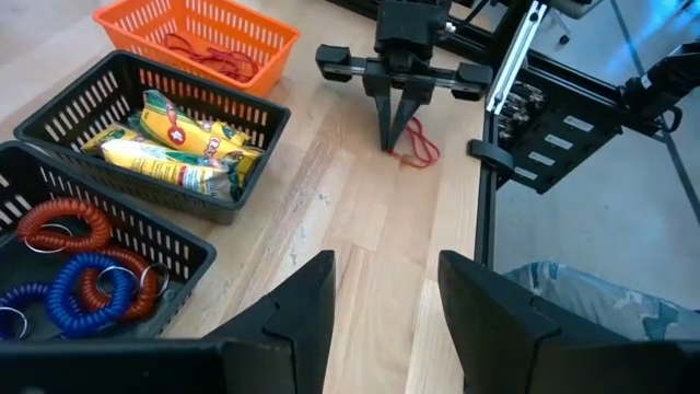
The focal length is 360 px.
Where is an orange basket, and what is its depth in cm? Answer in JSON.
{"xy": [217, 25], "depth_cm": 38.7}
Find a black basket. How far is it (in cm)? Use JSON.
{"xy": [101, 99], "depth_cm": 28.4}
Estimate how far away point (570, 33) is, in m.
2.877
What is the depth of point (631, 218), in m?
1.805
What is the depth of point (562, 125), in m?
0.574
